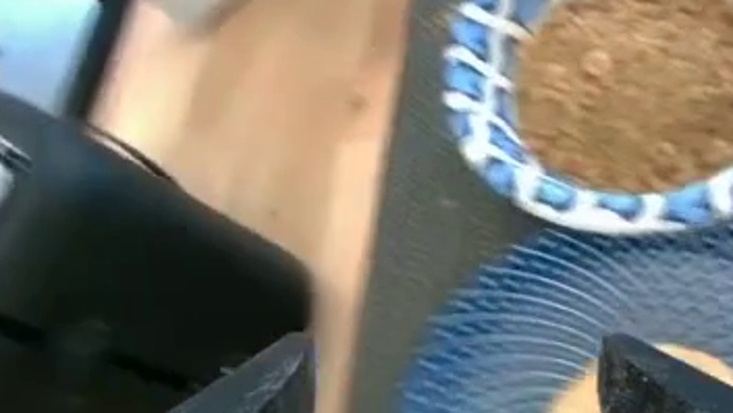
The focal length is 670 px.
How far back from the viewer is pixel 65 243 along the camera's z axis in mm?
237

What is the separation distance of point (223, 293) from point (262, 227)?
11.6cm

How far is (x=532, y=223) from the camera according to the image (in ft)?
1.084

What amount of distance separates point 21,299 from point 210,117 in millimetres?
266

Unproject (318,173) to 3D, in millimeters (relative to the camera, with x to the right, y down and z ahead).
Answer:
(-29, -20, 410)

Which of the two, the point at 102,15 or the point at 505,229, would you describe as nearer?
the point at 505,229

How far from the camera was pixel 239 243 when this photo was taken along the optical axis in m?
0.311

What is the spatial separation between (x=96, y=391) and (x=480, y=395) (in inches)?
6.26

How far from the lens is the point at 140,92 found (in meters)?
0.528

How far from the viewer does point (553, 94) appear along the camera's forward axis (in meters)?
0.328

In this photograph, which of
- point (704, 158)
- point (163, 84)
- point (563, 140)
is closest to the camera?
point (704, 158)

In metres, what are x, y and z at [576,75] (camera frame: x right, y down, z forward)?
(0.101, -0.063, 0.322)

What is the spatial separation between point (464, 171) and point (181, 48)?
10.79 inches

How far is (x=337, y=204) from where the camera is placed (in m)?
0.394

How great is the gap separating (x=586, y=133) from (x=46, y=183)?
23.2 cm

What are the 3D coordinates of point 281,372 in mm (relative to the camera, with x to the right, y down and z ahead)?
(-11, 22, 88)

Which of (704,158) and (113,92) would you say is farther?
(113,92)

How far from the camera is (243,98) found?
47.0 cm

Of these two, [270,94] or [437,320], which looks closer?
[437,320]

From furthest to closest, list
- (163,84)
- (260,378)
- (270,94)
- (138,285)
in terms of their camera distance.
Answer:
(163,84) → (270,94) → (138,285) → (260,378)

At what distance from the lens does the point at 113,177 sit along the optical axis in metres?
0.253

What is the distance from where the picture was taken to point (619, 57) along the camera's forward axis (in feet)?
1.022

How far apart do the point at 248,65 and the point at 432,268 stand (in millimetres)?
223
